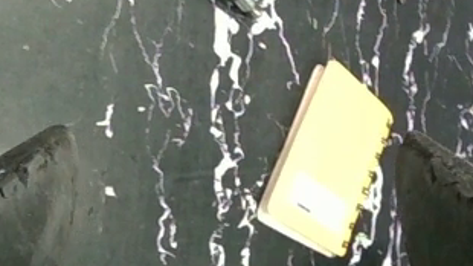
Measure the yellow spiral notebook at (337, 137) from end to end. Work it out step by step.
Real size: about 10.8 cm
Edge pixels: (299, 240), (358, 81)
Apparent size = sqrt((358 - 299)^2 + (240 - 81)^2) = 170 px
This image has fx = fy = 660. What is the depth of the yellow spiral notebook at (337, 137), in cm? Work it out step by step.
Depth = focal length * real size / apparent size = 660 * 10.8 / 170 = 41.9 cm
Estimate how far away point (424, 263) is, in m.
0.123
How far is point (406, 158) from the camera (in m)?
0.139
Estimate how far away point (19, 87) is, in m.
0.287
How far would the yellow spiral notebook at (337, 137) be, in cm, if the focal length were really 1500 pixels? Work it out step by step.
Depth = focal length * real size / apparent size = 1500 * 10.8 / 170 = 95.3 cm
